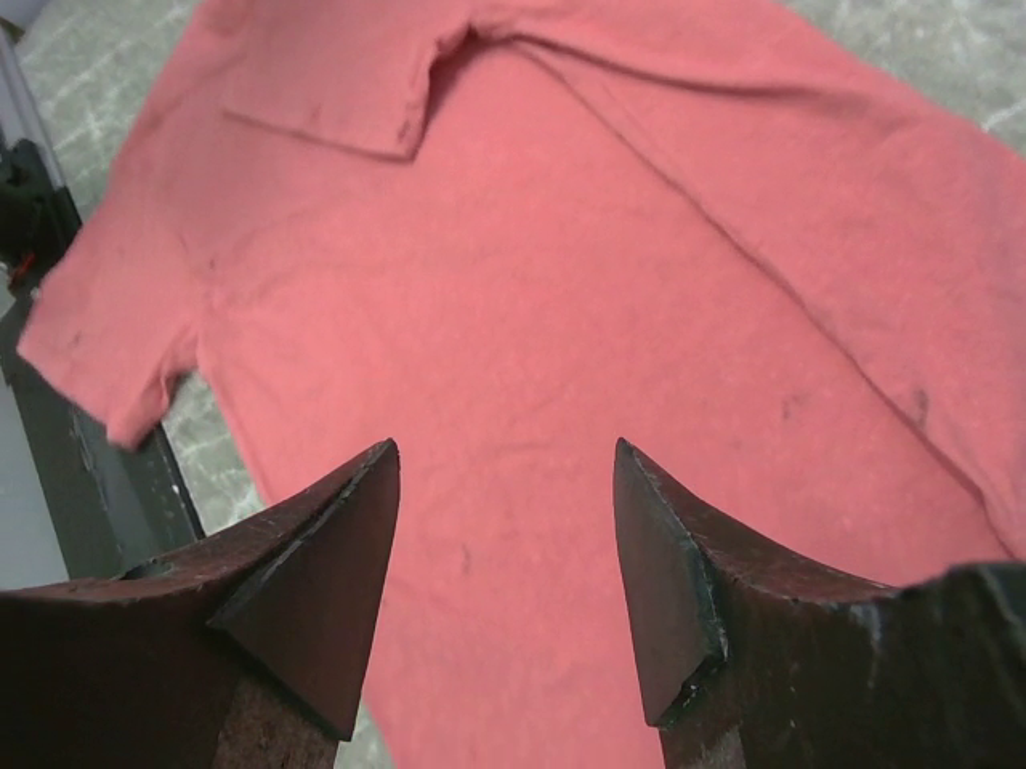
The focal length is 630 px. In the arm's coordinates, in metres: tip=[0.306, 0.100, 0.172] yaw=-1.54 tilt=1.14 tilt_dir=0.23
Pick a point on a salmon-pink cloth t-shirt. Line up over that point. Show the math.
Salmon-pink cloth t-shirt: pixel (510, 236)
Going straight down, the gripper lands at: (655, 490)
Error right in the picture ≈ -0.074 m
Error up in the picture ≈ 0.140 m
Picture right, in the arm's axes = (cos(yaw), sin(yaw)) = (cos(-1.54), sin(-1.54)) = (0.031, -1.000)
Picture up, in the arm's axes = (-sin(yaw), cos(yaw)) = (1.000, 0.031)
Move = error right × picture right + error up × picture up = -0.074 × (0.031, -1.000) + 0.140 × (1.000, 0.031) = (0.138, 0.078) m
New position = tip + move = (0.306, 0.100) + (0.138, 0.078) = (0.444, 0.178) m
Length of the move = √(0.138² + 0.078²) = 0.159 m
Lined up before moving (within 0.02 m)? 0.159 ≥ 0.02, so no
